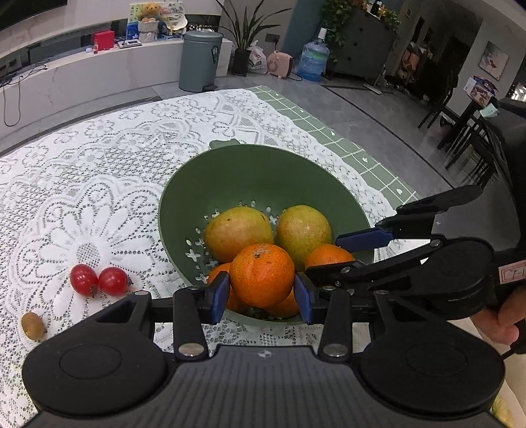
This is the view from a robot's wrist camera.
Does the width of the orange at (262, 271) exceed 3 inches?
No.
Which object, the green colander or the orange at (262, 271), has more distance to the camera?
The green colander.
